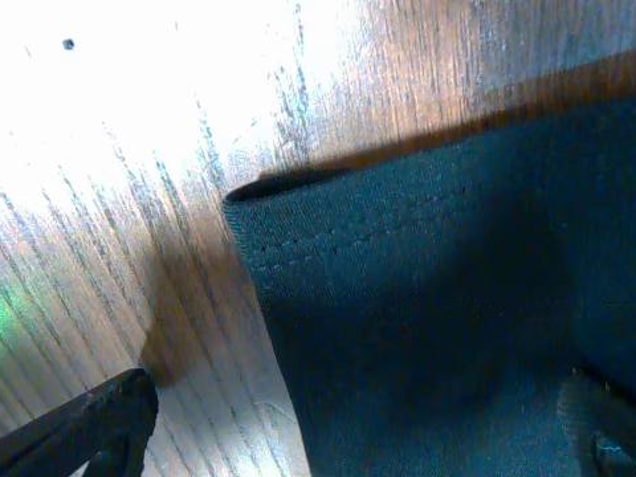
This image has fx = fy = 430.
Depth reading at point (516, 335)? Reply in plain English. The depth at point (516, 335) is 8.3 centimeters.
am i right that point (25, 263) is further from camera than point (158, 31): yes
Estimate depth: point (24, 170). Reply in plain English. The range from the camera to point (24, 170) is 7.8 centimeters.
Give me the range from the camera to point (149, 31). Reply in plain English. The distance from the camera to point (149, 31) is 6.5 centimeters.
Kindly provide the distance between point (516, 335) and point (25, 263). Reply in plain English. The distance from point (516, 335) to point (25, 263) is 9.7 centimeters.
